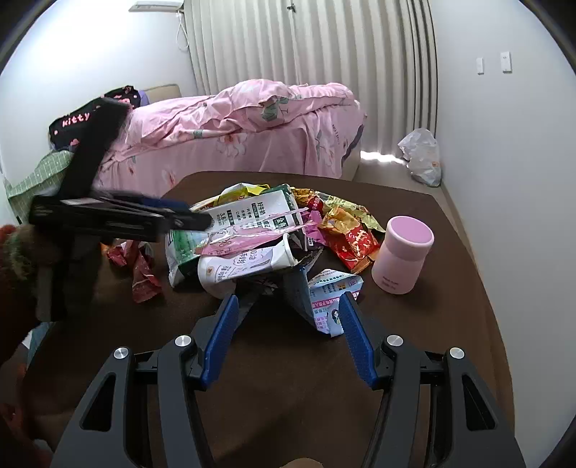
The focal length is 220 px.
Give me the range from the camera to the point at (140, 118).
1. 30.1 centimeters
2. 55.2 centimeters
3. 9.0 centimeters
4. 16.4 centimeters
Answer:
2. 55.2 centimeters
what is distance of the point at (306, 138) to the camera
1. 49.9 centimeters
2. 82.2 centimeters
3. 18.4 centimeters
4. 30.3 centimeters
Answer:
1. 49.9 centimeters
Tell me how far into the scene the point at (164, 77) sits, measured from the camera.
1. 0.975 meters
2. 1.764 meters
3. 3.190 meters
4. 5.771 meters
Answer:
2. 1.764 meters
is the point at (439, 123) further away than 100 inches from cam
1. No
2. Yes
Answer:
1. No
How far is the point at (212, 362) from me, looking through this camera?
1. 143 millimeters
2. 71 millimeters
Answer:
2. 71 millimeters
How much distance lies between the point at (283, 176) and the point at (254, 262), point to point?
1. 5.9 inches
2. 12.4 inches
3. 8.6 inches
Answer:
2. 12.4 inches
